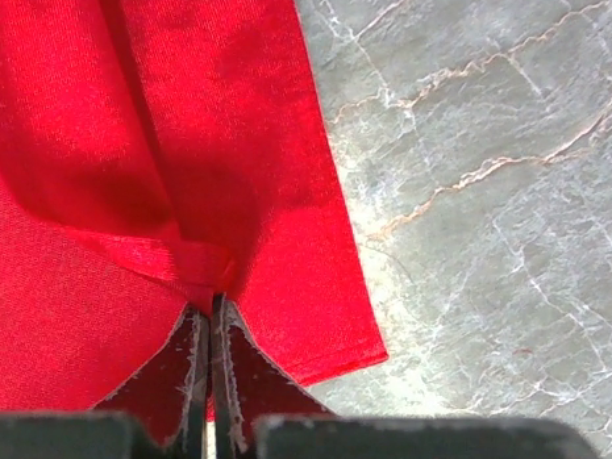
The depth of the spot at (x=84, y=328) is 15.9 cm.
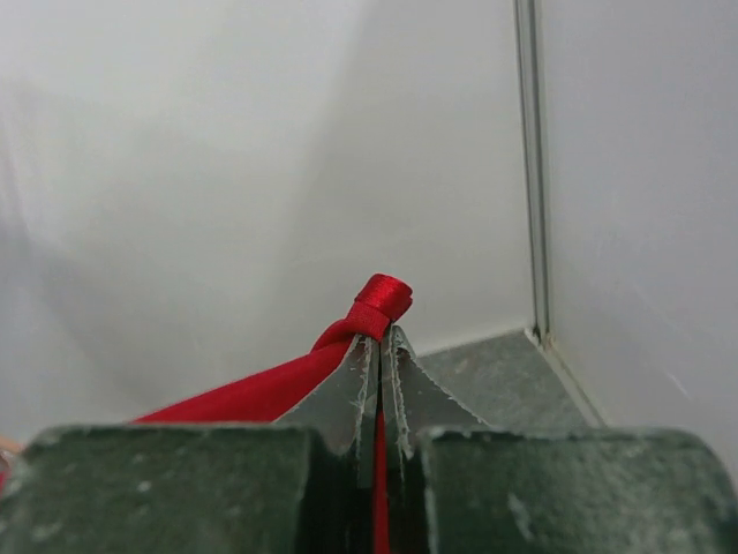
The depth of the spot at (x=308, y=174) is 77.8 cm.
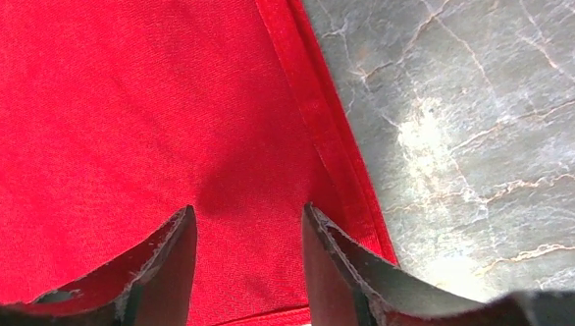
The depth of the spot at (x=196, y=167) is 15.2 cm.
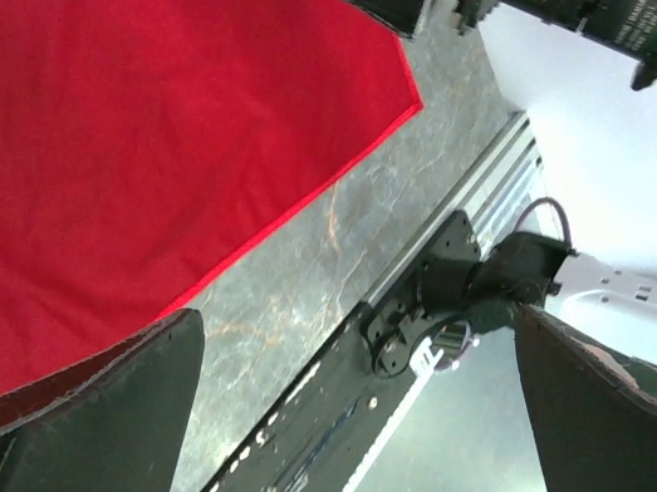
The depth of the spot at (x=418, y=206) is 55.9 cm.
